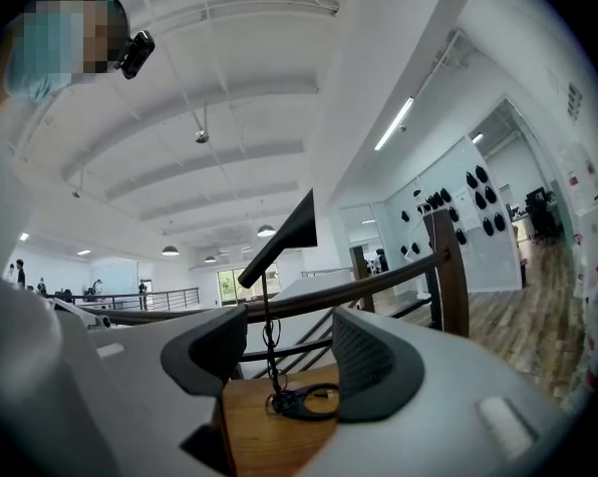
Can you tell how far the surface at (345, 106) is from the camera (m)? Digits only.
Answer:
1.423
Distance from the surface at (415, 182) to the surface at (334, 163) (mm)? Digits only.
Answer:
2022
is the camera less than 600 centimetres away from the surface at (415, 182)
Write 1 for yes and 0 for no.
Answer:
1
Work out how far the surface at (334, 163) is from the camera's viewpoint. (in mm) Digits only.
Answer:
2127
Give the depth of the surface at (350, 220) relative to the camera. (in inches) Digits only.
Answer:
159.9
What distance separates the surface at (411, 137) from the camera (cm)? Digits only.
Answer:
234.0
